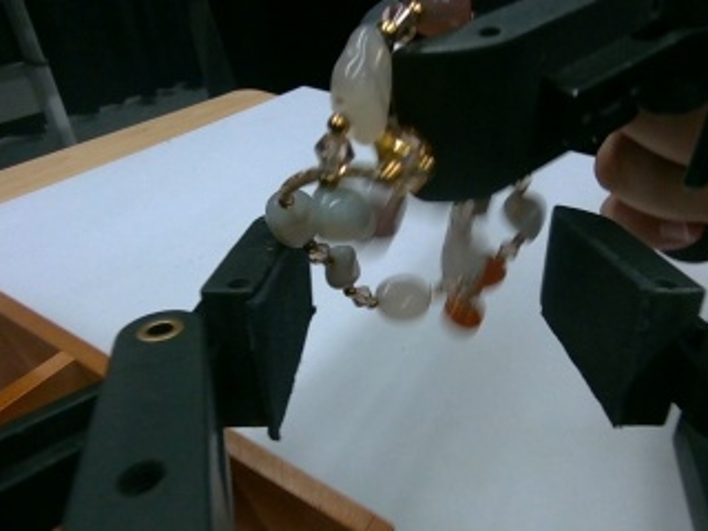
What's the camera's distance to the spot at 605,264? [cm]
8.4

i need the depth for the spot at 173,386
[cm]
6.3

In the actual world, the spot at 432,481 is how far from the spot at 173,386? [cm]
15.6

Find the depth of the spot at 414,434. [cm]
20.8

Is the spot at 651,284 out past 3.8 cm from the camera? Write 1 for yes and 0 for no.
1

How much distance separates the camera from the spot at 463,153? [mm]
62

